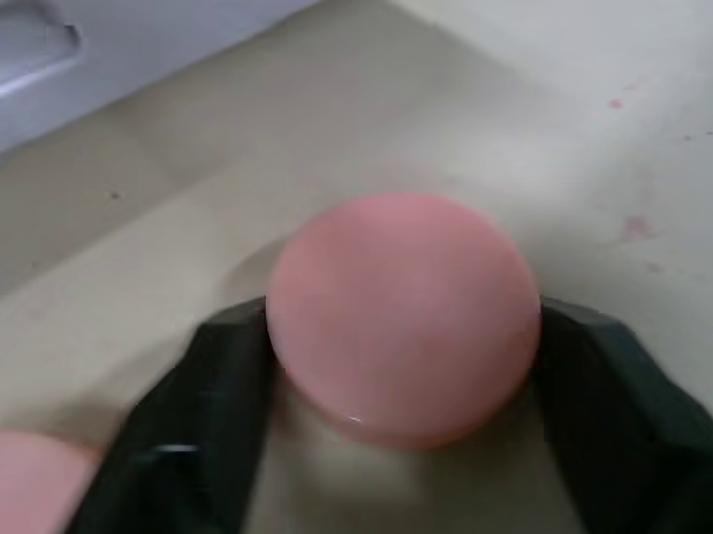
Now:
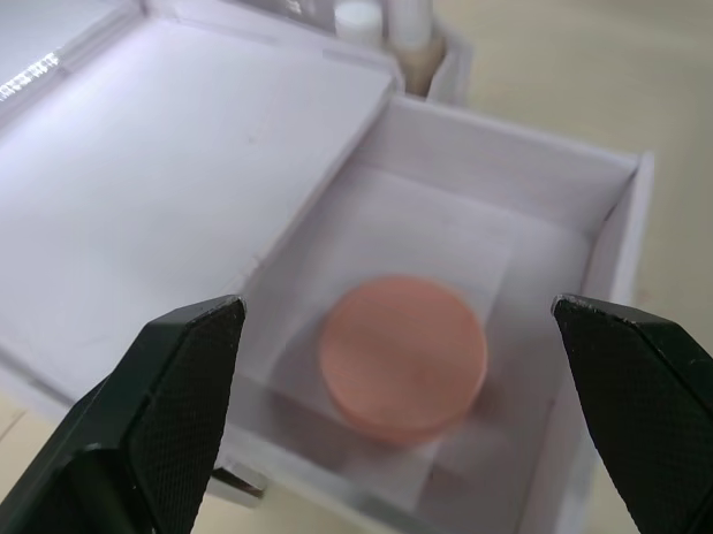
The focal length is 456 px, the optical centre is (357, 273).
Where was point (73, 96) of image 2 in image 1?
out of view
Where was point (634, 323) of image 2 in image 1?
on the gripper
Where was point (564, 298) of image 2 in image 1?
on the gripper
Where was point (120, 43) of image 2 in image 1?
out of view
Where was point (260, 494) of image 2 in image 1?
out of view
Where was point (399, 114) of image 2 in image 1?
out of view
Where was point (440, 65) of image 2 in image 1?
out of view
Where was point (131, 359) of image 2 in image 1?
on the gripper
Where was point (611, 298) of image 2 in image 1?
moved
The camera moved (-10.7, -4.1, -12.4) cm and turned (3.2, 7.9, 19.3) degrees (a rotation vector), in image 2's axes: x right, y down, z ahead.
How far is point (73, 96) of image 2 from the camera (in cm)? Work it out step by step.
Same point in image 1: out of view, so can't triangulate
Estimated depth ~ 18.7 cm
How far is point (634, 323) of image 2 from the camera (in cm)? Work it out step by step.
Same point in image 1: it moves with the camera, so can't triangulate
Estimated depth ~ 7.6 cm
